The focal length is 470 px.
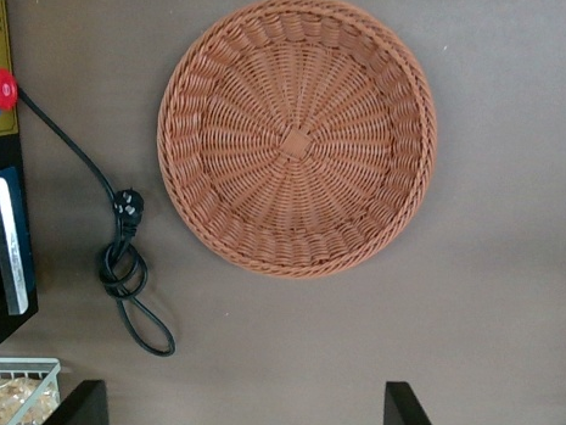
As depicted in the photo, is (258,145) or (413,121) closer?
(413,121)

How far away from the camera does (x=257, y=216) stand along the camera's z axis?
0.563 metres

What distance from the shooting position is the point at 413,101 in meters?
0.491

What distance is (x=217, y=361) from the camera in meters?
0.631

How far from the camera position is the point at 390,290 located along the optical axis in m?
0.597

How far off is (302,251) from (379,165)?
13.2 centimetres

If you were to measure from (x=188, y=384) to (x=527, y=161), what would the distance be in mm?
520

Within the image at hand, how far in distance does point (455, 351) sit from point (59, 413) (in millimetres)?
586

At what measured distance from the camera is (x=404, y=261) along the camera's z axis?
0.586 metres

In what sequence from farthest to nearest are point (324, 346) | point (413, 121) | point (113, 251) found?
1. point (324, 346)
2. point (113, 251)
3. point (413, 121)

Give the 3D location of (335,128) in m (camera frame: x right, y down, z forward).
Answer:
(0.058, -0.093, 0.531)

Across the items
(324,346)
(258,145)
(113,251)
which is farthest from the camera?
(324,346)

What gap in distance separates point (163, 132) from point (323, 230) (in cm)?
21.2

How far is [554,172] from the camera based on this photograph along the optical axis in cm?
55.3

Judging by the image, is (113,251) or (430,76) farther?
(113,251)

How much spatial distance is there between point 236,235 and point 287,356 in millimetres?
192

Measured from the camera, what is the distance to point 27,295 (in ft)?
1.787

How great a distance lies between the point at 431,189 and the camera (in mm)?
562

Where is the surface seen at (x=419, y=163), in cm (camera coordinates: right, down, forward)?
(14.4, -5.1, 50.1)

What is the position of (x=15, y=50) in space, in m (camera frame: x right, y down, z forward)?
(-0.299, -0.180, 0.536)

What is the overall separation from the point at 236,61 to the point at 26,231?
0.313 metres

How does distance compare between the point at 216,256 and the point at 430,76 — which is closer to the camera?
the point at 430,76

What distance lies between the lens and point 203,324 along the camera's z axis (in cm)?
61.7
